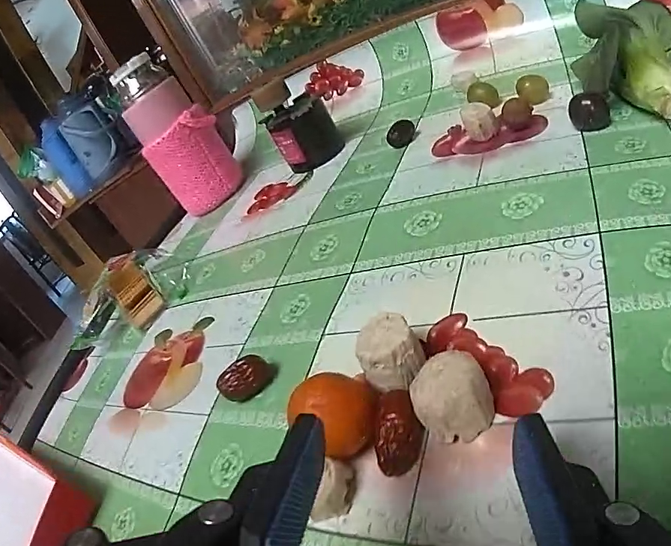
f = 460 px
Please tell me the depth of point x=184, y=141 as seen from the camera.

Roughly 17.2 inches from the viewpoint.

Does point x=519, y=138 or point x=514, y=535 sit farther from the camera?

It would be point x=519, y=138.

Measure point x=386, y=238 to point x=514, y=535, straight line.

Somewhere around 7.2 inches.

